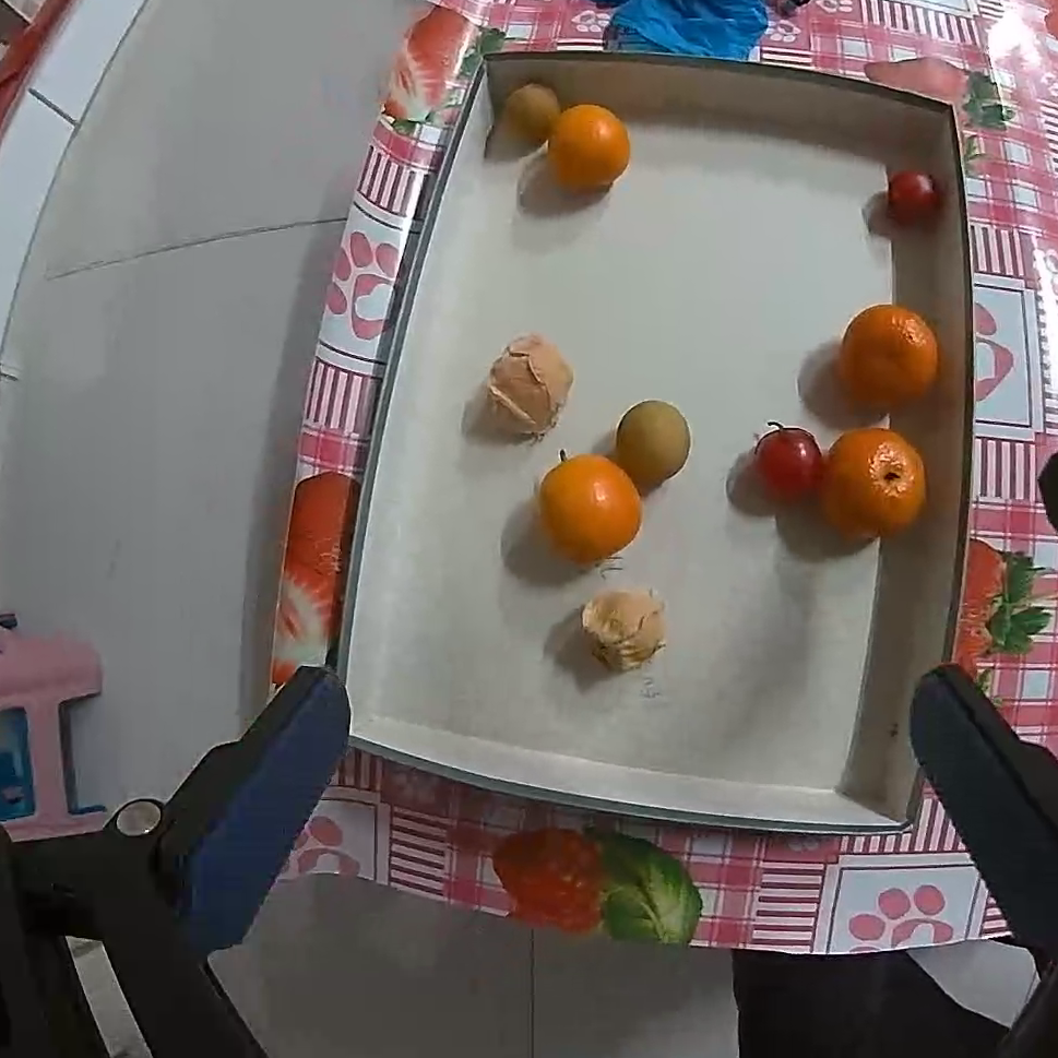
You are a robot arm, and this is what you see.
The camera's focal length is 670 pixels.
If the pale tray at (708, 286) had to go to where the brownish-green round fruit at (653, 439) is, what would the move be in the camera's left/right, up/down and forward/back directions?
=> Left: 0.9 inches, then down: 2.5 inches, then back: 1.2 inches
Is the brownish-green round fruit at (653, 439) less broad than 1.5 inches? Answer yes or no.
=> Yes
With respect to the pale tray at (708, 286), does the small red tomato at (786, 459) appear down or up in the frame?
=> Down
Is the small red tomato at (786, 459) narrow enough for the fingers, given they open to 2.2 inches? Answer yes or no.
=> Yes
